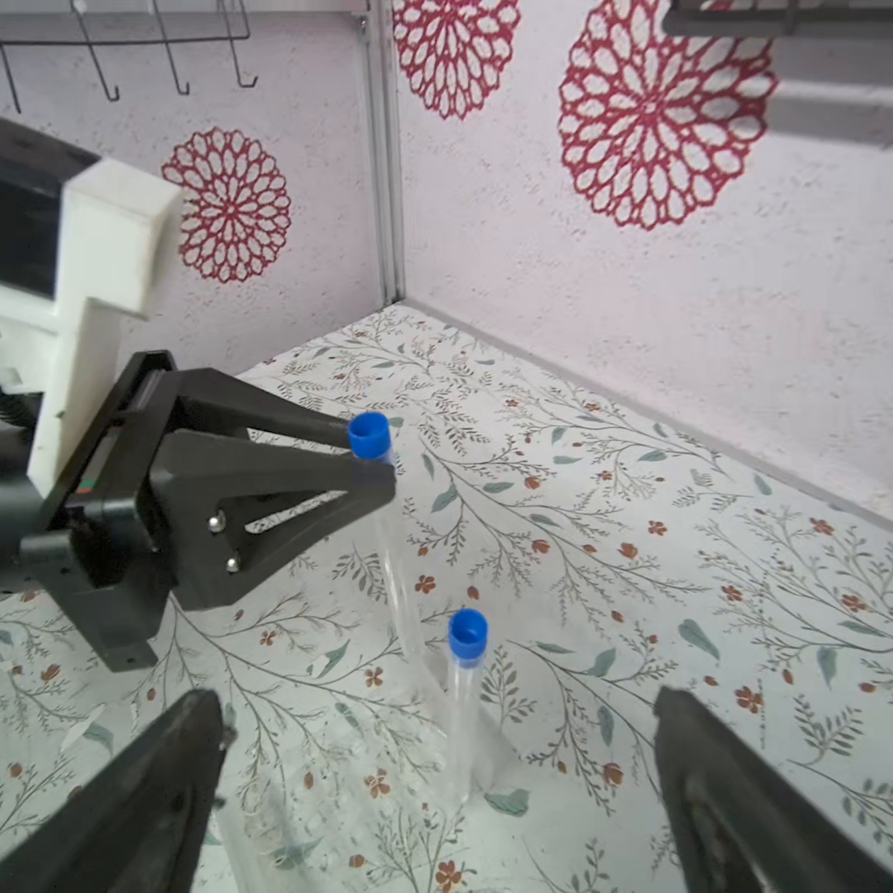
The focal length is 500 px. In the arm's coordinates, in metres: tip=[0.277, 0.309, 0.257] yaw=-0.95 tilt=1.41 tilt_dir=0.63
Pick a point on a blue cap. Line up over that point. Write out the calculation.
Blue cap: at (368, 436)
Going straight down, the gripper lands: below the image
Offset right in the image ≈ -0.027 m
Offset up in the image ≈ 0.109 m
Image right, in the arm's axes = (cos(yaw), sin(yaw)) = (cos(-0.95), sin(-0.95)) = (0.582, -0.813)
Image up, in the arm's axes = (-sin(yaw), cos(yaw)) = (0.813, 0.582)
Move = offset right * image right + offset up * image up = -0.027 * (0.582, -0.813) + 0.109 * (0.813, 0.582) = (0.073, 0.085) m
New position = tip + move = (0.277, 0.309) + (0.073, 0.085) = (0.350, 0.394) m
Distance to move = sqrt(0.073^2 + 0.085^2) = 0.112 m
Lined up before the move (within 0.02 m)? 0.112 >= 0.02, so no
